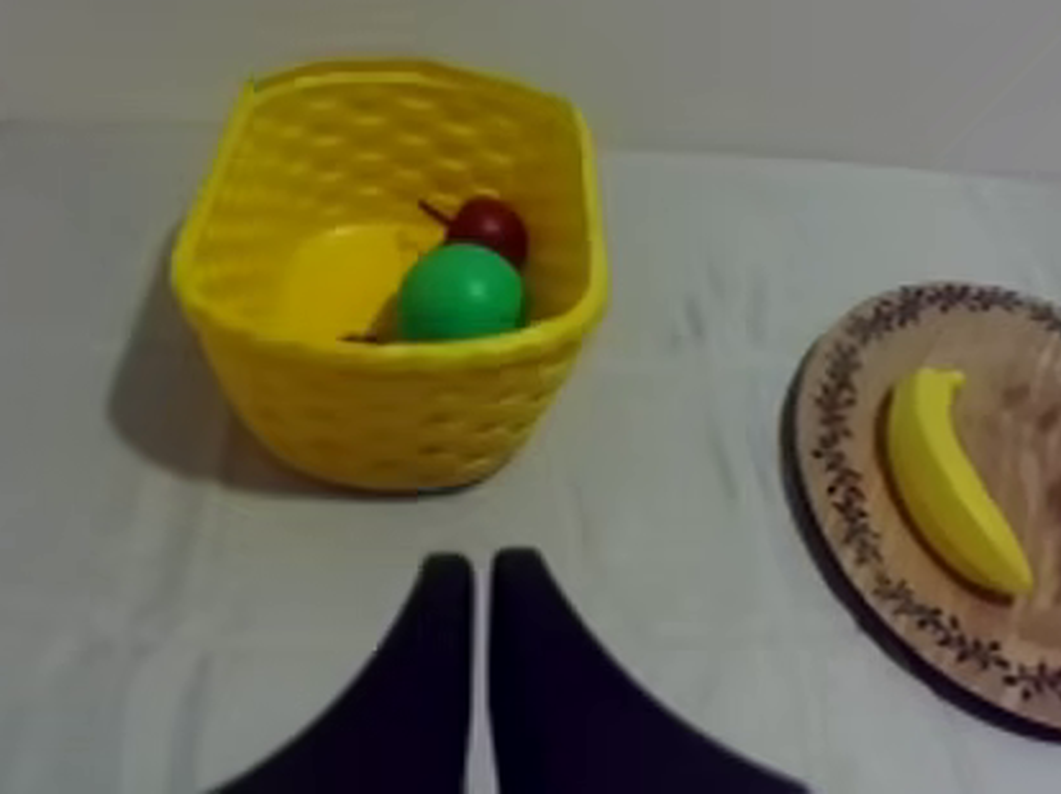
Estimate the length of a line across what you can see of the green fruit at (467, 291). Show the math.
True size ≈ 6.2 cm
Edges: (401, 291), (524, 291)
Size in the image = 524 - 401 = 123 px
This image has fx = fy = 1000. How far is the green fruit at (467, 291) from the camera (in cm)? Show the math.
Distance = focal length × true size / size in the image = 1000 × 6.2 / 123 = 50.4 cm
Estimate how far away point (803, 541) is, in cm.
45.5
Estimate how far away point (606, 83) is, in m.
0.693
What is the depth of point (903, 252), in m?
0.635
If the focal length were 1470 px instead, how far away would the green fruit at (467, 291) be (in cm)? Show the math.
Distance = focal length × true size / size in the image = 1470 × 6.2 / 123 = 74.1 cm
